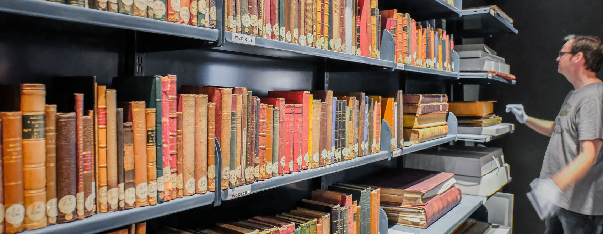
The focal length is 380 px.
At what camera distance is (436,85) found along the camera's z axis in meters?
3.24

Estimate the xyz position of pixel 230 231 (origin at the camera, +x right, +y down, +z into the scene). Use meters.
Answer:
(-0.22, 0.36, 1.20)

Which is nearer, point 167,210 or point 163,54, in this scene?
point 167,210

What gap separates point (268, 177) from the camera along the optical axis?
1.22 metres

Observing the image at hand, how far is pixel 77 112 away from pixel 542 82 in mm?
4115

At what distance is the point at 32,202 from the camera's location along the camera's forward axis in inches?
28.1

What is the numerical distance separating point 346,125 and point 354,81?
27.4 inches

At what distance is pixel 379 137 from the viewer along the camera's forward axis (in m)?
1.77

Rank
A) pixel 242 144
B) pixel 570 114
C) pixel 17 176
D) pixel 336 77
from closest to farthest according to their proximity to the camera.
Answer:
pixel 17 176 → pixel 242 144 → pixel 336 77 → pixel 570 114

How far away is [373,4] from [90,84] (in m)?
1.25

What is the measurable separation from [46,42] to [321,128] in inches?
34.9

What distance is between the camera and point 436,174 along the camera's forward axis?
2.52m

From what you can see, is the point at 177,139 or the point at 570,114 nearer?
the point at 177,139

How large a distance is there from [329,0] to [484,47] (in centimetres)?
188

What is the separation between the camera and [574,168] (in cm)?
230

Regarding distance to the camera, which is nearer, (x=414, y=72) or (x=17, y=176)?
(x=17, y=176)

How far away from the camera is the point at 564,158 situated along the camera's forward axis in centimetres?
252

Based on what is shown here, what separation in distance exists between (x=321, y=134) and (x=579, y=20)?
3475 mm

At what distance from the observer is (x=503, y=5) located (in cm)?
391

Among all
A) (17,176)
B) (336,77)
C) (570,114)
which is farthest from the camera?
(570,114)

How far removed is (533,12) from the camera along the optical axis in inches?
149

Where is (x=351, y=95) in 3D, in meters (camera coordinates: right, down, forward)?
(0.21, -0.09, 1.67)

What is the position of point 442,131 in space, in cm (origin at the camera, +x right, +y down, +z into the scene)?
(88, 9, 242)
